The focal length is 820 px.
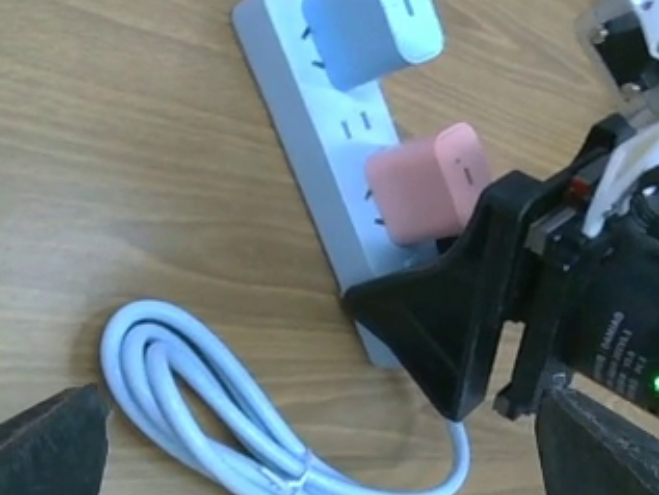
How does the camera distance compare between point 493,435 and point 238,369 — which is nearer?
point 238,369

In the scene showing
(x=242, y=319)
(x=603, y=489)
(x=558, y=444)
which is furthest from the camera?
(x=242, y=319)

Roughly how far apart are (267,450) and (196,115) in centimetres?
13.4

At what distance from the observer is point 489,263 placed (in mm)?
266

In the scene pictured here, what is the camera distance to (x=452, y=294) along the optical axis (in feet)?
0.963

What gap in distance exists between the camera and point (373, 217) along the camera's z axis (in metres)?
0.347

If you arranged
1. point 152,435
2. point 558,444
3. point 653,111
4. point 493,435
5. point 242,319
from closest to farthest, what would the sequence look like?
point 558,444, point 653,111, point 152,435, point 242,319, point 493,435

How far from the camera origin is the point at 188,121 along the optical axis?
0.327 meters

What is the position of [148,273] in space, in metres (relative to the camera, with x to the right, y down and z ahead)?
(-0.068, 0.010, 0.307)

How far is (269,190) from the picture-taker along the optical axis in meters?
0.349

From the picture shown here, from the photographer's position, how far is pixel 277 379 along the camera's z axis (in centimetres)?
33.9

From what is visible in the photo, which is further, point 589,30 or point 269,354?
point 269,354

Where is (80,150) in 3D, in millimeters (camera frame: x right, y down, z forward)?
(-89, -34, 296)

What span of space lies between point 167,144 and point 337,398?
13.1 cm

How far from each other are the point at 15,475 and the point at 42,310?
0.177 meters

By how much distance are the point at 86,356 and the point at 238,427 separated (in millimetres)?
60

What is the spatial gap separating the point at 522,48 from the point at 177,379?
0.296 m

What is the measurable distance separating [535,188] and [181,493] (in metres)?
0.171

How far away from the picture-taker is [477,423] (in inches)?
16.48

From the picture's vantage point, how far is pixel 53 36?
0.968ft

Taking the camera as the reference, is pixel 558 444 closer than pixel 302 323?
Yes

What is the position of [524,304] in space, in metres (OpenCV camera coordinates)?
(0.068, 0.020, 0.279)

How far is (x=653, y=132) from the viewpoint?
24.2 cm
